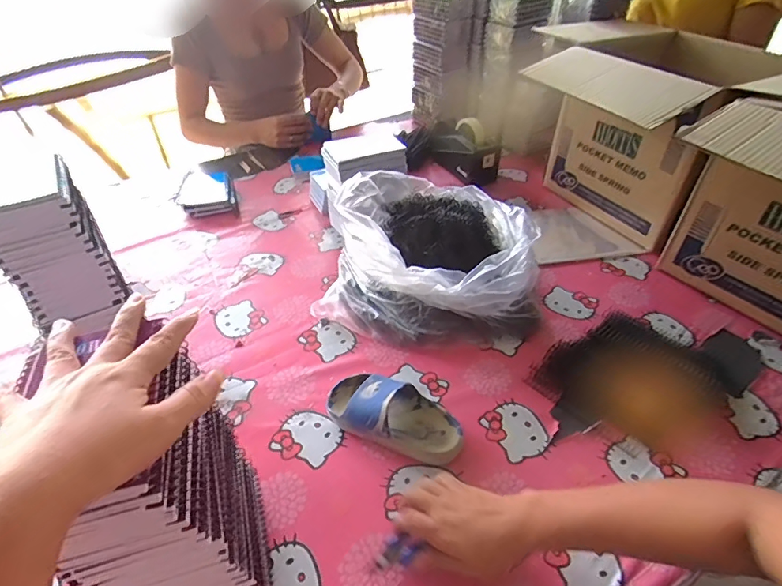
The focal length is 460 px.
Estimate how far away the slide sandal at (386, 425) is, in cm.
57.2
